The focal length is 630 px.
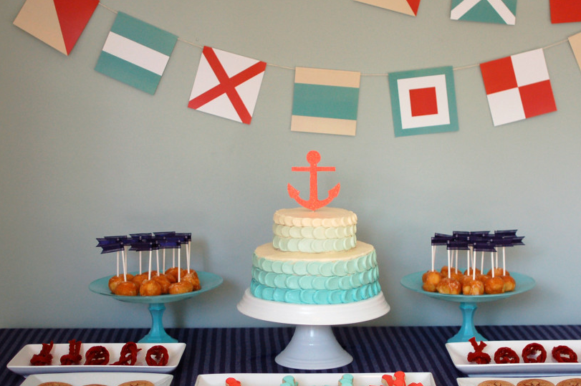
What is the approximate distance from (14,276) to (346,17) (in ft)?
3.54

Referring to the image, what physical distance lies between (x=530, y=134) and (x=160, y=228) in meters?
0.99

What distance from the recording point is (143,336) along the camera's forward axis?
1.55m

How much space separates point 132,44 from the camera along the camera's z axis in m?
1.59

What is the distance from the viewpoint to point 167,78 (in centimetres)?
161

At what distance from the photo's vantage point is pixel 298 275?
50.7 inches

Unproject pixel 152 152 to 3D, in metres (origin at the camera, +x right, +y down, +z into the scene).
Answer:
(-0.35, -0.10, 1.62)

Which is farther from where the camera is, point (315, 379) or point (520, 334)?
point (520, 334)

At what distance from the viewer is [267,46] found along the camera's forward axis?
161 cm

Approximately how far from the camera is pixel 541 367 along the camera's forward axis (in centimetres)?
127

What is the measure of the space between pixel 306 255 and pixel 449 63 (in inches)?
26.5

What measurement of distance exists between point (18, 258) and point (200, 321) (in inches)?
19.4

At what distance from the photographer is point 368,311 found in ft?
4.21

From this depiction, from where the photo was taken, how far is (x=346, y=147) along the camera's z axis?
1.63m

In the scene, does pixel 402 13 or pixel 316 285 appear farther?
pixel 402 13

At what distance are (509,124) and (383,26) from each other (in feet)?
1.36

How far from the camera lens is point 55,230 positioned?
1.64 meters

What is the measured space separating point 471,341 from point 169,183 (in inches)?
32.8

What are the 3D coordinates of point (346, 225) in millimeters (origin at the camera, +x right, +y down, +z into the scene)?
(118, 68, 1326)

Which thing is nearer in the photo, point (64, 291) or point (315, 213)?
point (315, 213)

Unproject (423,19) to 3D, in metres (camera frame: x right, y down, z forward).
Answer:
(0.34, -0.44, 1.61)
